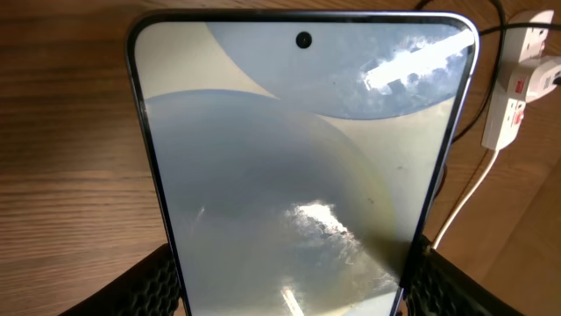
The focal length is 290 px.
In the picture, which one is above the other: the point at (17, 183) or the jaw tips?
the point at (17, 183)
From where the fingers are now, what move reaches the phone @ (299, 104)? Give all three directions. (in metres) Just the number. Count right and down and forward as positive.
0.005, -0.055, -0.006
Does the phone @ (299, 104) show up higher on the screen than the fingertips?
yes
